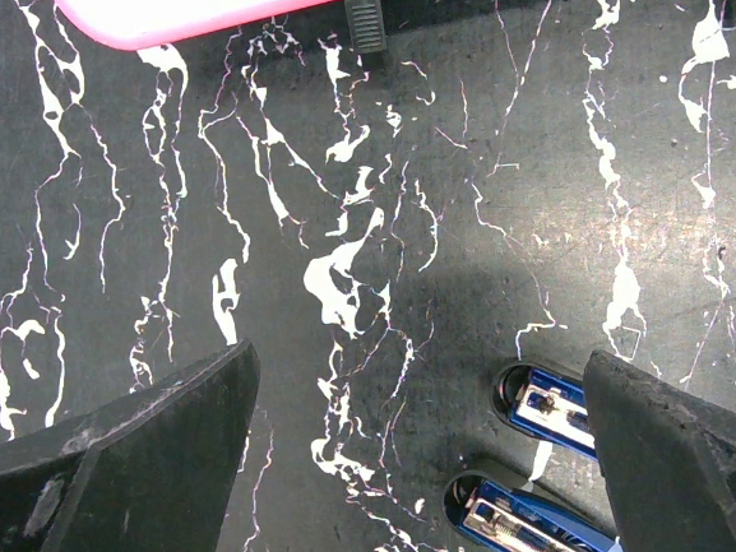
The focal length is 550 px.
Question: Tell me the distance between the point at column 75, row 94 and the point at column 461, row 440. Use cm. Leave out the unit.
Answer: 24.7

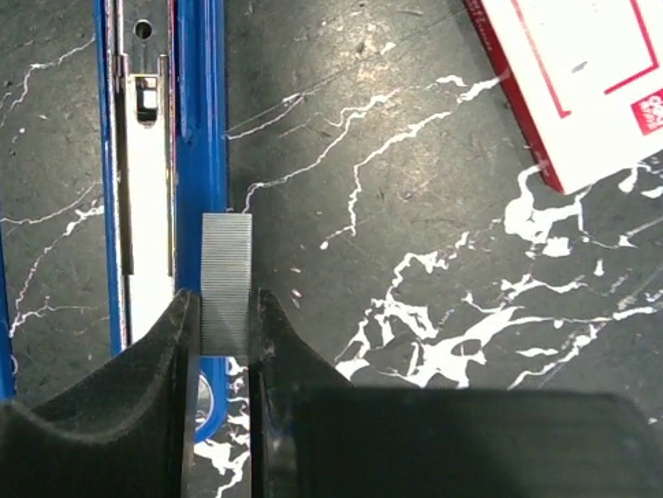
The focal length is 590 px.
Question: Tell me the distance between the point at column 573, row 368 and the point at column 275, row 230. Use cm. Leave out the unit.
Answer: 10.7

